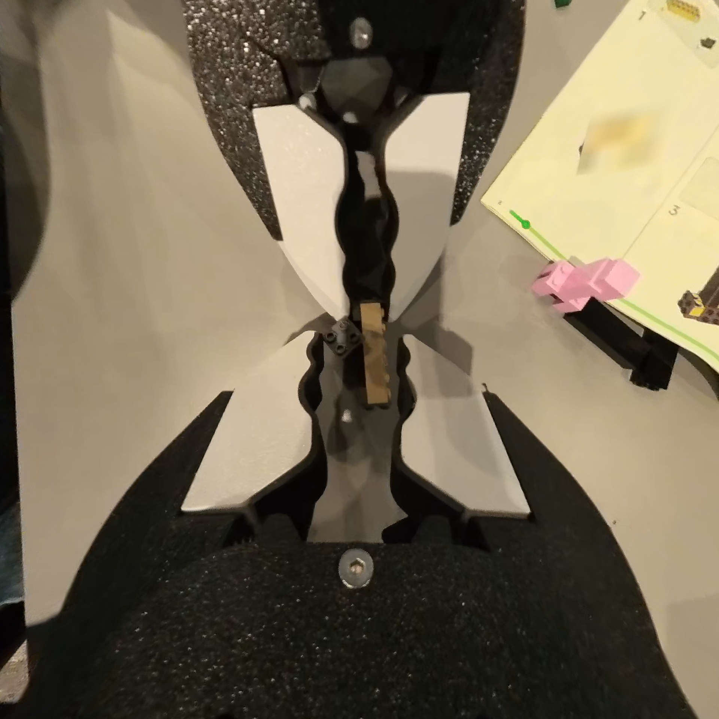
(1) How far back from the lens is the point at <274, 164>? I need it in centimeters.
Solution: about 10.0 cm
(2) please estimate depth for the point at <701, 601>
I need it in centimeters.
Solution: about 18.5 cm
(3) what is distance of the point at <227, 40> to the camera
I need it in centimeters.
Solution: about 8.0 cm
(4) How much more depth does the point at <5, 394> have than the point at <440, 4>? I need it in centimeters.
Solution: about 10.1 cm
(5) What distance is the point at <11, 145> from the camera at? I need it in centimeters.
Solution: about 14.8 cm
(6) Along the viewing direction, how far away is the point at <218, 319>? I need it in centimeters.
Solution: about 15.8 cm
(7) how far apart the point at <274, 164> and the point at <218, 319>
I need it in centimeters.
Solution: about 8.6 cm
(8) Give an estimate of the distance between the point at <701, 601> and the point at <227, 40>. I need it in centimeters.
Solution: about 35.4 cm
